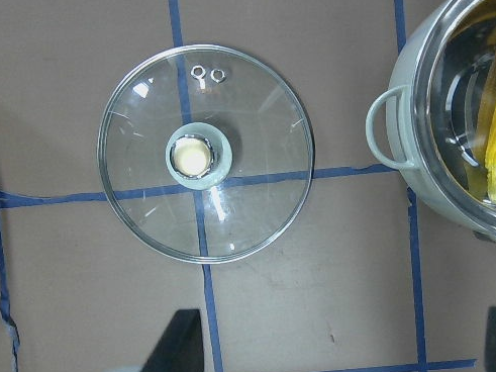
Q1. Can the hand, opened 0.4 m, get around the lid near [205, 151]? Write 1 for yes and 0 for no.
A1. 1

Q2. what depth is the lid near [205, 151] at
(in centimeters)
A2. 45.8 cm

